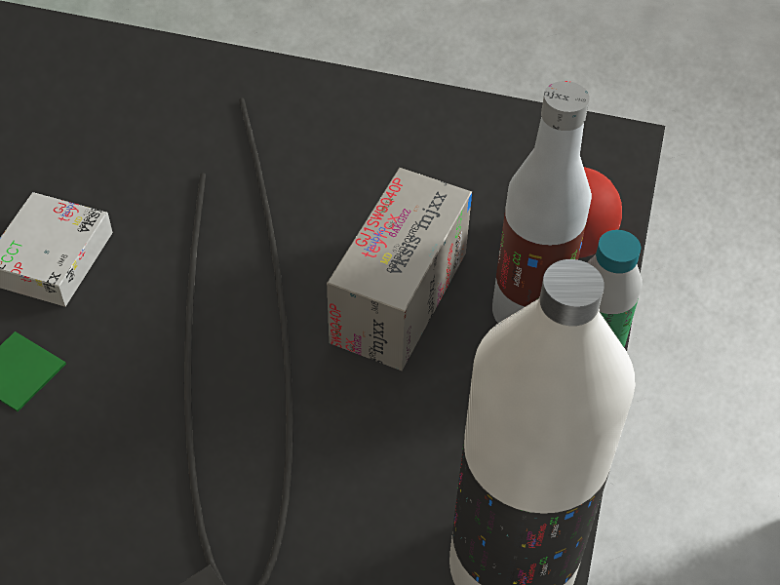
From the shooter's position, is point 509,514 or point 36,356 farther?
point 36,356

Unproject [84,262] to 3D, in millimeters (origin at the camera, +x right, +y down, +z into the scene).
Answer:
(-249, -24, 979)

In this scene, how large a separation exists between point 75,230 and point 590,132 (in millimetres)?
468

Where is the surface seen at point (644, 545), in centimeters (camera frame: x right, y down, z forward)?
(32.8, 32.6, 154.6)

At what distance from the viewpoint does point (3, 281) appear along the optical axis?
968 mm

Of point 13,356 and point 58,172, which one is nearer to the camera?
point 13,356

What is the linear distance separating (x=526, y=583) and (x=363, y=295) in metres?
0.244

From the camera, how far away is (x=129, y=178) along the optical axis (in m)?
1.057

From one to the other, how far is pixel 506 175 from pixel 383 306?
245 mm

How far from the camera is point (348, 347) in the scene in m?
0.942

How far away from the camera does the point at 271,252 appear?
1.002 m

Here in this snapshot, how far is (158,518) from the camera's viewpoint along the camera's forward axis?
853 mm

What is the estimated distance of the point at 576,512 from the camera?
27.43 inches

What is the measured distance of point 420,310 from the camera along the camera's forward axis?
0.923 metres

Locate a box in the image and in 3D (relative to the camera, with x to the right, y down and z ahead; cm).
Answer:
[398, 268], at (0.6, -1.8, 89.9)

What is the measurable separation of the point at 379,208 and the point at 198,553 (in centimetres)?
29.5

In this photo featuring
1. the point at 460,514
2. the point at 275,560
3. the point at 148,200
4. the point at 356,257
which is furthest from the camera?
the point at 148,200

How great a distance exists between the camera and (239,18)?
7.174ft
